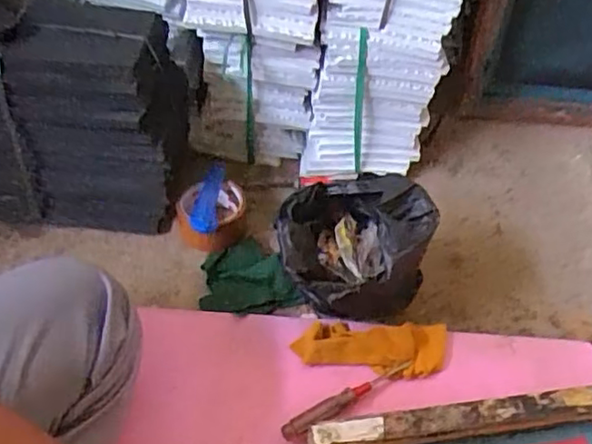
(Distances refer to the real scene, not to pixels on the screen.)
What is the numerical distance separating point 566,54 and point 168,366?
77.6 cm

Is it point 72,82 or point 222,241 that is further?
point 222,241

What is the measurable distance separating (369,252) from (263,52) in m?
0.280

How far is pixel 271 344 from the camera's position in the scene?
70.8 centimetres

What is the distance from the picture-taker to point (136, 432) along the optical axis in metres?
0.643

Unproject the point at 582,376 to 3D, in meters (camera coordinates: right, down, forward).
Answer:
(0.341, 0.184, 0.696)

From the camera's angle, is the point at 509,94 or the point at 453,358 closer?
the point at 453,358

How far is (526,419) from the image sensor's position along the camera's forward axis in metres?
0.642

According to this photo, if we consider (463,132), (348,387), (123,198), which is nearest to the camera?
(348,387)

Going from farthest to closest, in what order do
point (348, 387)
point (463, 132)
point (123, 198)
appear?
point (463, 132) → point (123, 198) → point (348, 387)

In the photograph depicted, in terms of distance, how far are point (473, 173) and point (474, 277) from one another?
192mm

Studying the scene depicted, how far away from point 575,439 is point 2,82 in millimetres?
733

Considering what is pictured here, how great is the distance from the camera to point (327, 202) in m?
0.729

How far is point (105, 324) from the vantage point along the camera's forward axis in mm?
566

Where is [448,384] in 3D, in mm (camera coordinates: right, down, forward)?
(180, 190, 699)

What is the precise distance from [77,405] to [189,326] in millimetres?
207

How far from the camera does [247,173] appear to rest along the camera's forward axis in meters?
0.900

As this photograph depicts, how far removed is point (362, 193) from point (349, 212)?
2.8 cm

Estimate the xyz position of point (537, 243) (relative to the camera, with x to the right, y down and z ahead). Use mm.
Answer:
(346, 31, 848)

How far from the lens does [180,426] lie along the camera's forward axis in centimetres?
65.2

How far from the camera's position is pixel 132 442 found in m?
0.636

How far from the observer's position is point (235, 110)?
85.2cm

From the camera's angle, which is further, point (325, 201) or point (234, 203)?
point (234, 203)
